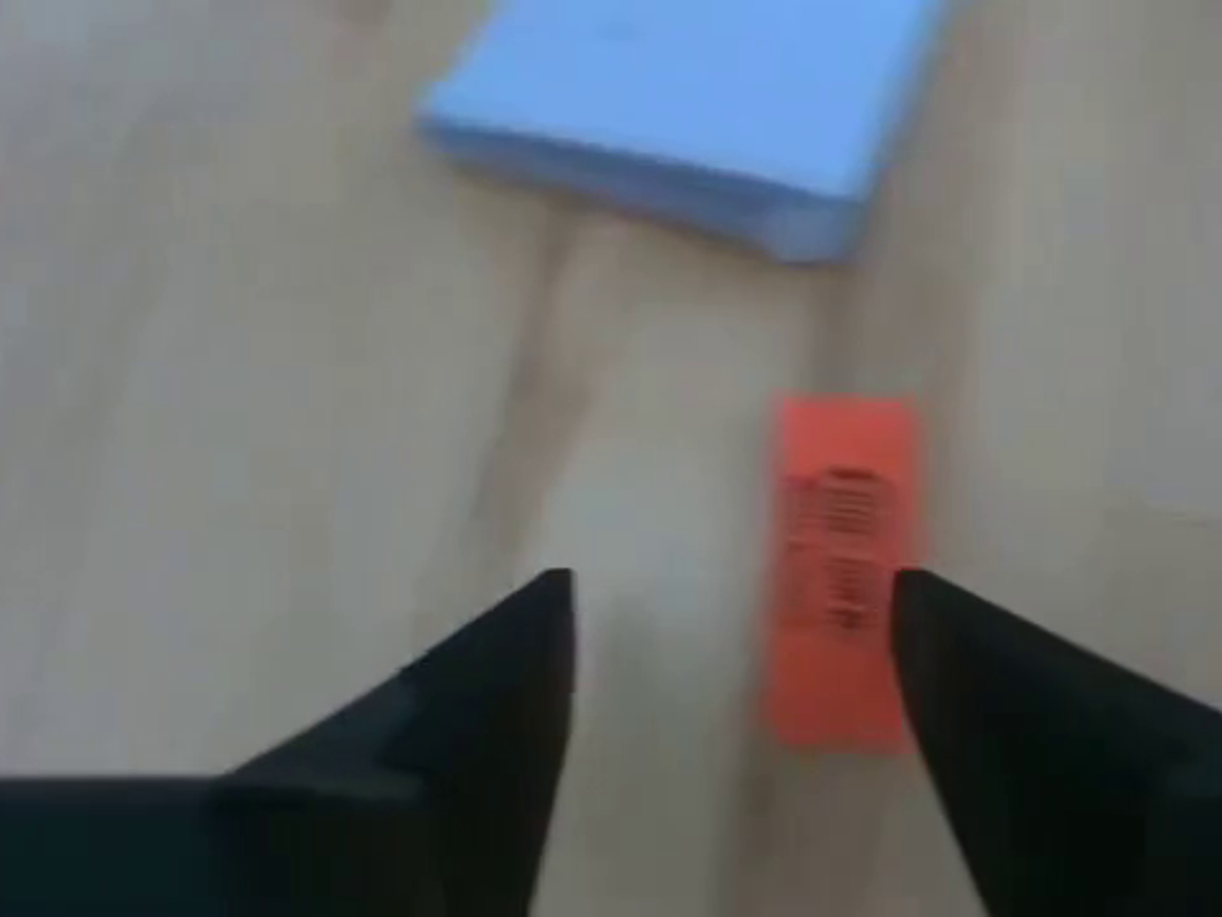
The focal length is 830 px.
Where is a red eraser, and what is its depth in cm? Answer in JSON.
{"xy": [843, 566], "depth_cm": 12.0}
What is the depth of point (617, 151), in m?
0.139
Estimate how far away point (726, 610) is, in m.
0.124
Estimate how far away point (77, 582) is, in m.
0.139
